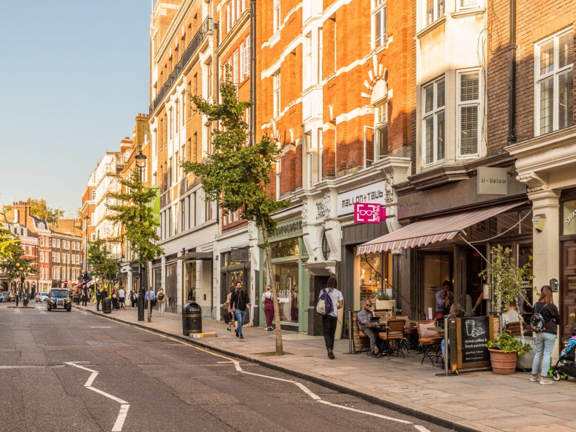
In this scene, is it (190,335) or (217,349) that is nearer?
(217,349)

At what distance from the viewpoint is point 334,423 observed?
31.3ft

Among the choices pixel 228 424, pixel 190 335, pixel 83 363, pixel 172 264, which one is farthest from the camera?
pixel 172 264

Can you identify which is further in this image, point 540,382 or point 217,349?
point 217,349

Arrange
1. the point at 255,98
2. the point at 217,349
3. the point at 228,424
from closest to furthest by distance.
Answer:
1. the point at 228,424
2. the point at 217,349
3. the point at 255,98

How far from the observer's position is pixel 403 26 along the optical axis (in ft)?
65.6

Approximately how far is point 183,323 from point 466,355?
44.0 feet

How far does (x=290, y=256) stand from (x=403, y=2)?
11137mm

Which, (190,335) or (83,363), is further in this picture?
(190,335)

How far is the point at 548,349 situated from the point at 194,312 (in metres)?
14.7

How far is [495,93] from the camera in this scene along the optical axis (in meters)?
16.5

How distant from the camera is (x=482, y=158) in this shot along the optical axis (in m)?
16.3

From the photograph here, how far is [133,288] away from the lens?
70.7 metres

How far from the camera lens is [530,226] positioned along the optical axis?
1523 centimetres

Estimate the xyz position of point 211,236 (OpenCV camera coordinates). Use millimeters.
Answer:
(-4115, 1115, 40926)

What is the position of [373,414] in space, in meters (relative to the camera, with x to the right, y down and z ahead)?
(1.17, 2.71, 10.28)

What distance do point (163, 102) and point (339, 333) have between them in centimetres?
3758

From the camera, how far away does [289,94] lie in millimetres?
28533

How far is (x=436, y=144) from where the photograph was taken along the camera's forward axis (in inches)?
725

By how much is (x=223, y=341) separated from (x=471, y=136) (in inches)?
395

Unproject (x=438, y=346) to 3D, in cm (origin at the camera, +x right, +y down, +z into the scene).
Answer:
(310, 270, 1554)

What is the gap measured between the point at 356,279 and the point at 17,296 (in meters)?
55.1

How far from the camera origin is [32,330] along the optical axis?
2835 centimetres
